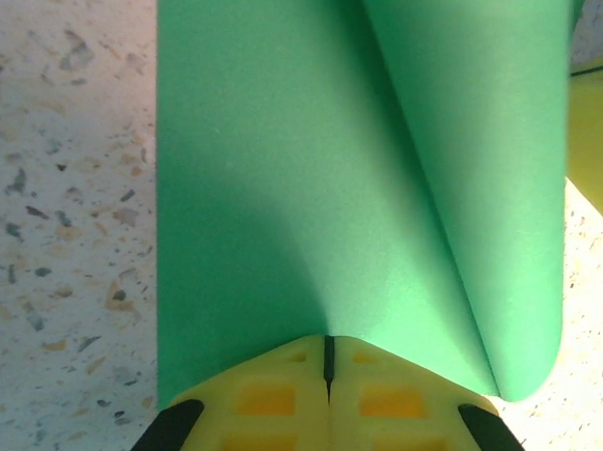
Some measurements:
Before grasping the green sheet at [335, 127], what lateral and vertical alignment move is needed (millimetres)? Answer: 1 mm to the right and 52 mm up
Distance from the jaw tips to the green sheet along the approach axis (millimetres)? Answer: about 10 mm
